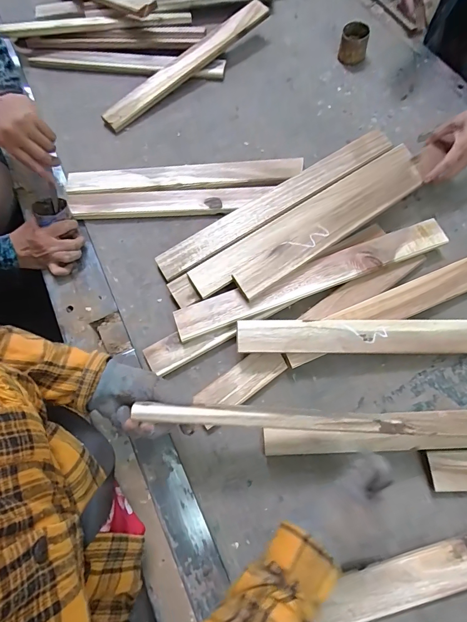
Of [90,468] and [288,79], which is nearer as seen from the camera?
[90,468]

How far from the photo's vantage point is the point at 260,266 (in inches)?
21.23

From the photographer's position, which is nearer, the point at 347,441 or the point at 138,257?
the point at 347,441

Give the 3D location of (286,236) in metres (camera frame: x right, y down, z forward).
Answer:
(0.086, -0.121, 0.572)

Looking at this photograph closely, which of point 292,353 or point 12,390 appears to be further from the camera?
point 292,353

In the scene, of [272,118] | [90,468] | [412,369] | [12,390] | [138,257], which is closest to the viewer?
[12,390]

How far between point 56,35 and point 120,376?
83.2cm

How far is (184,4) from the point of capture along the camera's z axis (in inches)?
34.70

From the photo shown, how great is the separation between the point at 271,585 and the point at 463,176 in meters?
0.718

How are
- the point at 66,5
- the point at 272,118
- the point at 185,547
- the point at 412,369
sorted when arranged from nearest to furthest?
1. the point at 185,547
2. the point at 412,369
3. the point at 272,118
4. the point at 66,5

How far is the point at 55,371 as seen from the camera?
1.279ft

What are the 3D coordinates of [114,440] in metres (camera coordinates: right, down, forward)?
(-0.174, 0.189, 0.516)

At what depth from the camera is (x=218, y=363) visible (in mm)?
547

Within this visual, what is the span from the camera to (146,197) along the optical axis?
0.657m

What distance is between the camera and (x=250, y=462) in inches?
19.70

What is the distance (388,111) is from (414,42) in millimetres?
252

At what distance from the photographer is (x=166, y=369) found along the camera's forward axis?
1.749 ft

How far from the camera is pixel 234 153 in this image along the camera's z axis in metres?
0.704

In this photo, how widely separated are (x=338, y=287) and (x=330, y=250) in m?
0.066

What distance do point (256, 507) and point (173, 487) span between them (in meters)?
0.117

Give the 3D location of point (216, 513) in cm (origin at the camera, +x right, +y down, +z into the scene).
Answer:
(-2.3, 27.5, 47.9)

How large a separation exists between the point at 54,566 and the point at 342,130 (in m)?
0.800

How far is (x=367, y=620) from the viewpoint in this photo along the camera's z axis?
16.63 inches
